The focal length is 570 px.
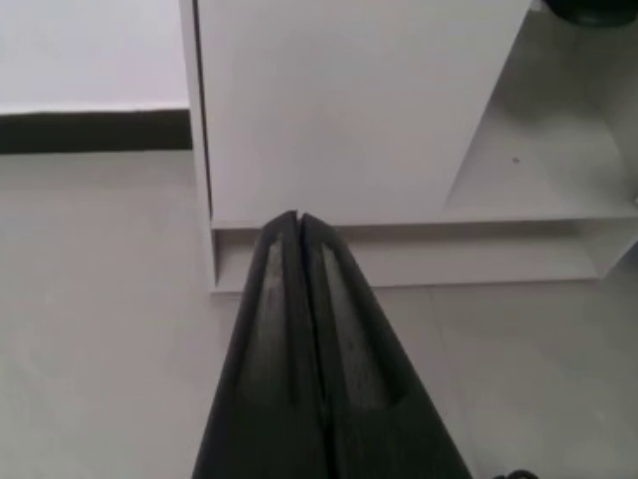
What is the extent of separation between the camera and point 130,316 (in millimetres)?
596

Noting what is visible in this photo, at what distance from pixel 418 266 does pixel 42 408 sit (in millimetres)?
427

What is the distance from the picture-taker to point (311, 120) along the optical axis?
44.3 centimetres

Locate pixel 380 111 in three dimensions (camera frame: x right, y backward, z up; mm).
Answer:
(45, -449, 98)

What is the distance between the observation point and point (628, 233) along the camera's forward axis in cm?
63.1

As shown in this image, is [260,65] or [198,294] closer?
[260,65]

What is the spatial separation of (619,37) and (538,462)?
0.43 metres

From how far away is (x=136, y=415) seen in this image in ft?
1.75

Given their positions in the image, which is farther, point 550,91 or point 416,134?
point 550,91

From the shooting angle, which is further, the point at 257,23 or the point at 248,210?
the point at 248,210

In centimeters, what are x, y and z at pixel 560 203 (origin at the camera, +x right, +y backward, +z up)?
(23.2, -58.7, 3.4)

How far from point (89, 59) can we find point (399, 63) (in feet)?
1.28

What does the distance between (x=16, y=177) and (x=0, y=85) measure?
0.374ft

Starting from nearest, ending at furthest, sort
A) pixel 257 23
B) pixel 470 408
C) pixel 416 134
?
pixel 257 23
pixel 416 134
pixel 470 408

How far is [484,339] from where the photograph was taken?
64.3 cm

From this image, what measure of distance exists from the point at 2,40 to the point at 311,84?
1.315ft

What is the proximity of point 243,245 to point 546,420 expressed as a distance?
36.4 cm

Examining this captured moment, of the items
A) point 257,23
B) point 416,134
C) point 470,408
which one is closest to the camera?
point 257,23

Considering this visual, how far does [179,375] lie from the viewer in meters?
0.56

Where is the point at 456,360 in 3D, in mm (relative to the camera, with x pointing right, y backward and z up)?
(143, -624, -128)

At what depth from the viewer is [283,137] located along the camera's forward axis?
0.45 meters

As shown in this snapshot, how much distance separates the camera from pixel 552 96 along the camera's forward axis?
670 millimetres

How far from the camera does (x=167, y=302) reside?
61.2 cm
